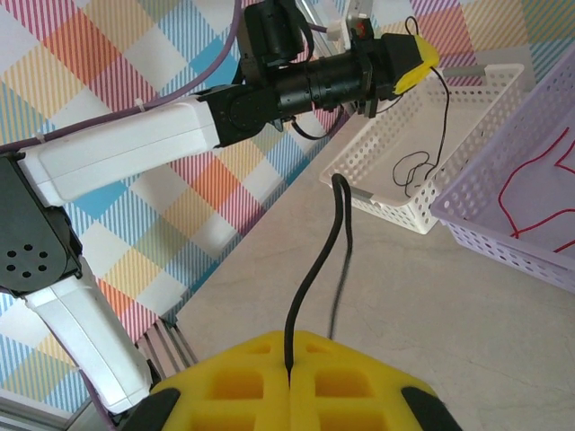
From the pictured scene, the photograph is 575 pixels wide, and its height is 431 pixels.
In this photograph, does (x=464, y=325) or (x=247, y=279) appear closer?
(x=464, y=325)

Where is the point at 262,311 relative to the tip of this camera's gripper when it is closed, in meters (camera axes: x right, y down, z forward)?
(-0.038, 0.130, 0.526)

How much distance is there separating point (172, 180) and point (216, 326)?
0.311 metres

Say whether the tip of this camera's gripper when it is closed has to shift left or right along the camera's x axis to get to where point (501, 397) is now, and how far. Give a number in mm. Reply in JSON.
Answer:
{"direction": "right", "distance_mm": 214}

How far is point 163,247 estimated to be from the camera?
0.765m

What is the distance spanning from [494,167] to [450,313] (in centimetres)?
20.3

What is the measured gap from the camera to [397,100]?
25.93 inches

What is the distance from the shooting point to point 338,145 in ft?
2.733

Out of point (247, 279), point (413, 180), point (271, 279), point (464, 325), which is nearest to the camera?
point (464, 325)

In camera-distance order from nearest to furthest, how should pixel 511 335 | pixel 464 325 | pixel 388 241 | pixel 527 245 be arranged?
pixel 527 245 < pixel 511 335 < pixel 464 325 < pixel 388 241

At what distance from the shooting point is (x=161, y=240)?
758 mm

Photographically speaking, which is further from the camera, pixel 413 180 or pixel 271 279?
pixel 271 279

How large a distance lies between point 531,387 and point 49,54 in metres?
0.804

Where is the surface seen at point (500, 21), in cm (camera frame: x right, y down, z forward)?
(34.0, -30.6, 54.6)

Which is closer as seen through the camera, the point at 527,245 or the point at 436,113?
the point at 527,245

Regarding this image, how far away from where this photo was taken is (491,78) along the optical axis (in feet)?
1.832

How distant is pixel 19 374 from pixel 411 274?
74.1 cm

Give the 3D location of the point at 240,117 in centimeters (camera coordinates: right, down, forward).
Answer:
(-4.5, -10.5, 37.0)

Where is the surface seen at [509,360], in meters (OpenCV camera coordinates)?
(0.233, 0.148, 0.360)

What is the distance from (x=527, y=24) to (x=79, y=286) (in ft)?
2.297

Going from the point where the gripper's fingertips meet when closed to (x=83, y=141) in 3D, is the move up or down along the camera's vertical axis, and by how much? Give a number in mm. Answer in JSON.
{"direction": "up", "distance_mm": 104}

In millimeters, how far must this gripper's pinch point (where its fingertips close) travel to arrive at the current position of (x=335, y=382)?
22

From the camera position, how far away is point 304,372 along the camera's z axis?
70 millimetres

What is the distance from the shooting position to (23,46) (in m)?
0.565

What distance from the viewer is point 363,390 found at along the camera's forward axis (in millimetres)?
71

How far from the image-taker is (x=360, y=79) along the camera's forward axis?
1.295ft

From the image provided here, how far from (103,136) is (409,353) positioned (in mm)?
411
